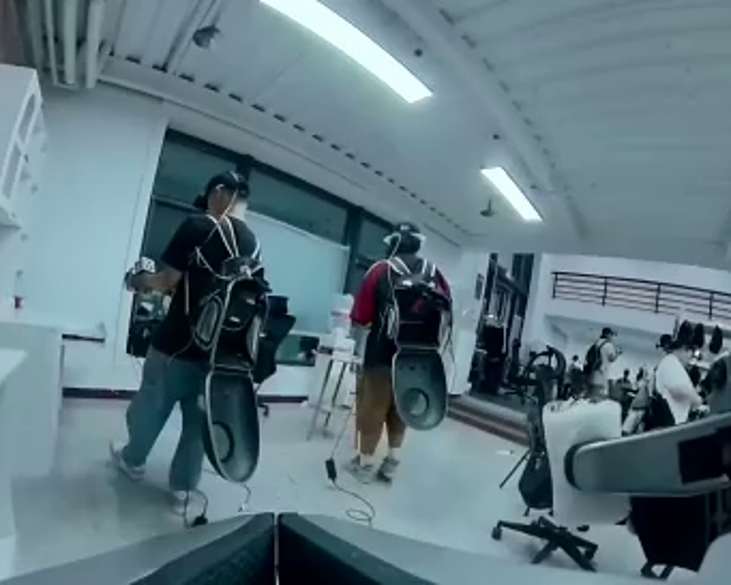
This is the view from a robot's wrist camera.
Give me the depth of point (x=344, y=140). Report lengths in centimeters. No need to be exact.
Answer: 373 cm.
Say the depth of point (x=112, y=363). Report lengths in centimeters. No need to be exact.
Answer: 232 cm.
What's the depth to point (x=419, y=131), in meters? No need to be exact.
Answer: 3.39 m.
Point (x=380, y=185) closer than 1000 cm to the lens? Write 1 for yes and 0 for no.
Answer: 1
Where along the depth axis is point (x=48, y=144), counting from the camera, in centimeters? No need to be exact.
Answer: 163 cm.
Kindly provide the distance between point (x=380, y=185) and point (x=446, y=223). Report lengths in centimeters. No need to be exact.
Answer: 146 cm.
